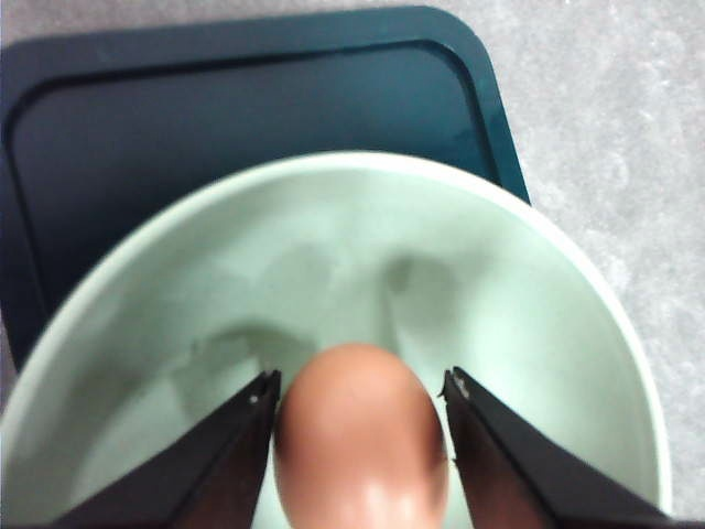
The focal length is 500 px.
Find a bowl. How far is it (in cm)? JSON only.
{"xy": [292, 258], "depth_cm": 13.1}
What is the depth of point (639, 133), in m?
0.212
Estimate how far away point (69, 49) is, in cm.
13.9
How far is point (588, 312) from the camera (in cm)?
11.9
